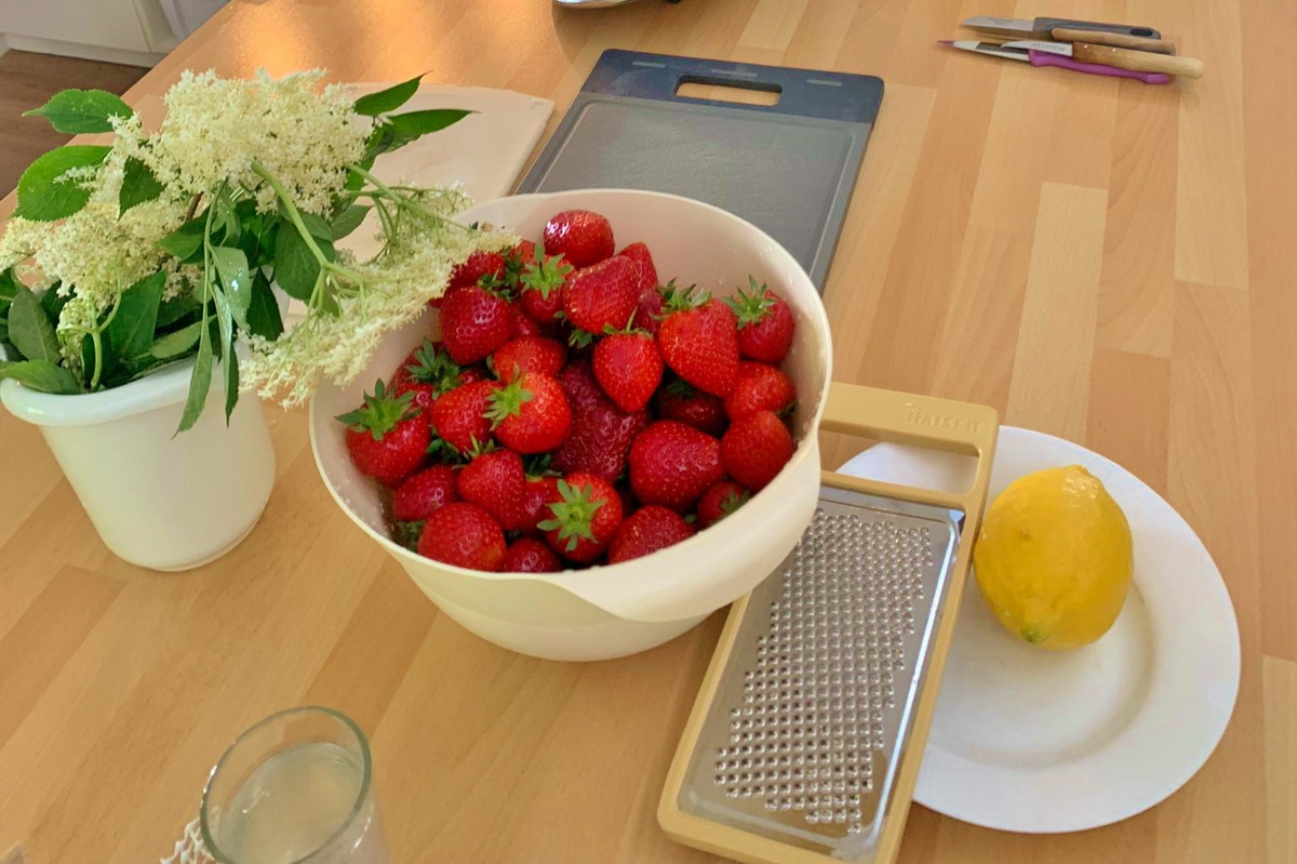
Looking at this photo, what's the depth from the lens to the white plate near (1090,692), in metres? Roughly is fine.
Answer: Around 0.78 metres.
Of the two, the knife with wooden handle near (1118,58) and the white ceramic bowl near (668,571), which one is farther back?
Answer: I think the knife with wooden handle.
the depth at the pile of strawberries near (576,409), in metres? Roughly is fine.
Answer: I'd say 0.78 metres.
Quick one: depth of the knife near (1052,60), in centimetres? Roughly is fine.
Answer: The knife near (1052,60) sits about 117 centimetres away.
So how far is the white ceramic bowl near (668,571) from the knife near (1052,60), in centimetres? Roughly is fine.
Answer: Around 64 centimetres.
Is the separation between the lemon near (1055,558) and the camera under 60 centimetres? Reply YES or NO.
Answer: NO
